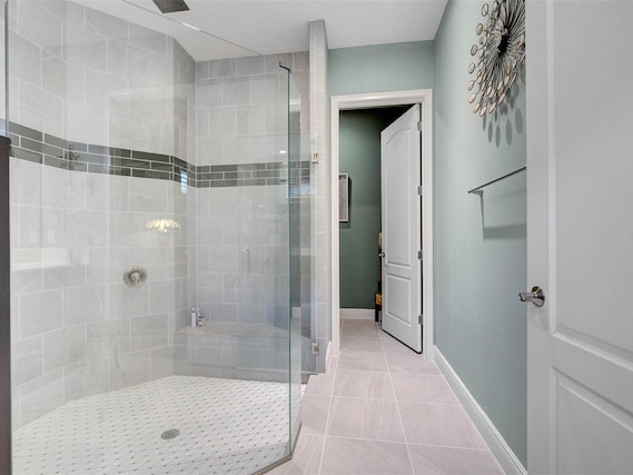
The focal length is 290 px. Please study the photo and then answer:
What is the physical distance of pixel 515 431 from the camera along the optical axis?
125cm

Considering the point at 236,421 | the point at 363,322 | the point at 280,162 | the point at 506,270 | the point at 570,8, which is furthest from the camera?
the point at 363,322

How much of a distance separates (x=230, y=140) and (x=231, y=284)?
3.47ft

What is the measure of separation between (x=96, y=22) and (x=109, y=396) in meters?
2.23

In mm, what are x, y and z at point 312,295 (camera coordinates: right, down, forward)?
(-38, 464, 2300)

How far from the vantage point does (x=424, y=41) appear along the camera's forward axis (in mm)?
2475

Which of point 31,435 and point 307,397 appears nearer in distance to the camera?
point 31,435

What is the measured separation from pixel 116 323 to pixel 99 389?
14.2 inches

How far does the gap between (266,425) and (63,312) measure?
1330mm

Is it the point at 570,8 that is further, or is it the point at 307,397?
the point at 307,397

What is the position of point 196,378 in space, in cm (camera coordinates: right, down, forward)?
(-76, 90, 182)

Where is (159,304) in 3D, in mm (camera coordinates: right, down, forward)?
(-1038, 442, 1889)

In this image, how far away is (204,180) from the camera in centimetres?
207

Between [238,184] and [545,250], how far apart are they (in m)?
1.82

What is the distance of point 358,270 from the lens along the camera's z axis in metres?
3.89

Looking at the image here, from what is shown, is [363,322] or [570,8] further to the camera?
[363,322]

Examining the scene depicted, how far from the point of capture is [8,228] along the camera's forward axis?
0.95 m

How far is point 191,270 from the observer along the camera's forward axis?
2.05 metres

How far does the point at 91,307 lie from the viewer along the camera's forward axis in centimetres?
168

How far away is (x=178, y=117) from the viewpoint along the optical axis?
1.97 metres

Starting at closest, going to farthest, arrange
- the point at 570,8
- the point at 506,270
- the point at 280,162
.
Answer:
the point at 570,8
the point at 506,270
the point at 280,162

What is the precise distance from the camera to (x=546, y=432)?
2.90ft

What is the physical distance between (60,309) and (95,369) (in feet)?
1.31
